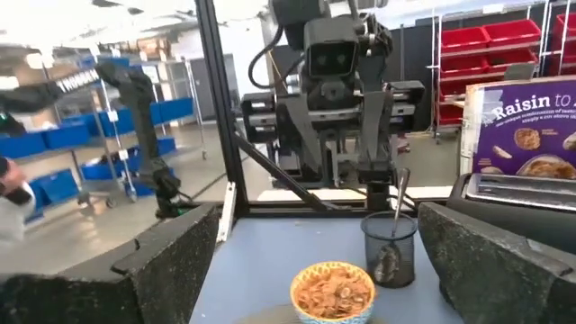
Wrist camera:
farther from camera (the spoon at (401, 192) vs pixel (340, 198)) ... Pixel (340, 198).
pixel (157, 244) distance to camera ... 7.1 cm.
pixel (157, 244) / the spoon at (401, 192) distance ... 50.2 cm.
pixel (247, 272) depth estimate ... 56.4 cm.
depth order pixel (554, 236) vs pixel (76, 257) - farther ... Pixel (76, 257).
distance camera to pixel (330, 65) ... 28.2 cm.
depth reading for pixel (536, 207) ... 32.1 cm.
